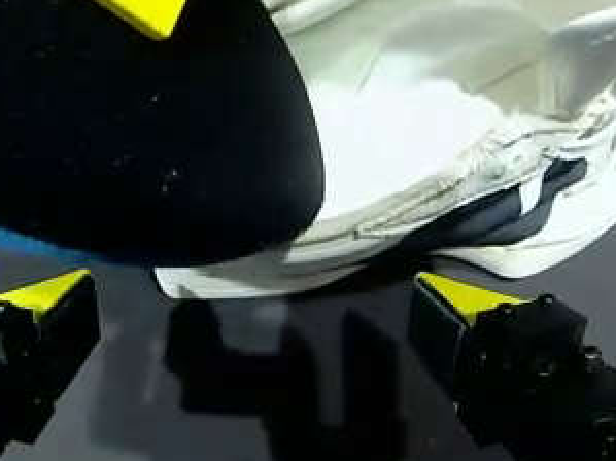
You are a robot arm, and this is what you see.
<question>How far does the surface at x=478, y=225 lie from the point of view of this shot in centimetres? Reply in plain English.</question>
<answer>12.9 cm from the camera.</answer>
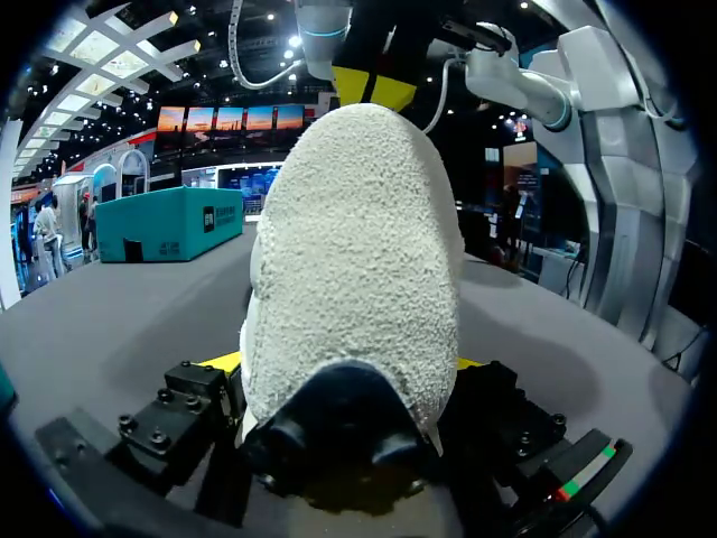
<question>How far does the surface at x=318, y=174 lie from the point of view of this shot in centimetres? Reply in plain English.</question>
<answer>6.4 cm from the camera.</answer>
